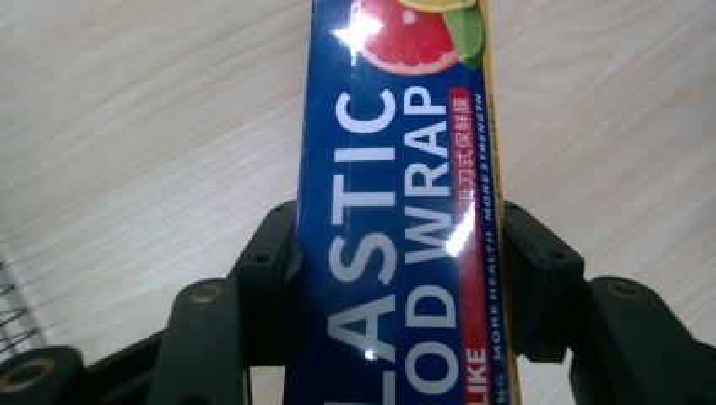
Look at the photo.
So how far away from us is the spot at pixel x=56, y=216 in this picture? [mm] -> 198 millimetres
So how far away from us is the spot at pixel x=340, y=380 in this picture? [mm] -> 72 millimetres
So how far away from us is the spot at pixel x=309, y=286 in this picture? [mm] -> 78 millimetres
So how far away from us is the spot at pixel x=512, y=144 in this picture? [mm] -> 237 millimetres
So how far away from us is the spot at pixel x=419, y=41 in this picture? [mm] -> 92 millimetres
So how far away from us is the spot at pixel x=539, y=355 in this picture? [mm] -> 75 millimetres
